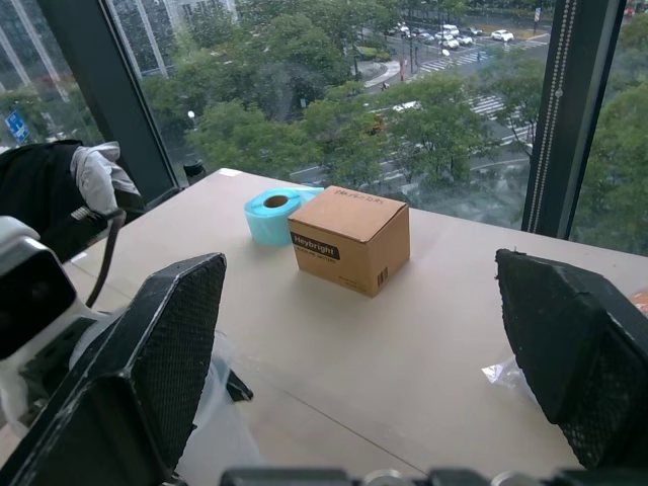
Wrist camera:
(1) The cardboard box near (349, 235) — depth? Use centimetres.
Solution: It's 46.6 centimetres away.
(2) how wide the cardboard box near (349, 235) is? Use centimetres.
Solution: 16.1 centimetres, roughly.
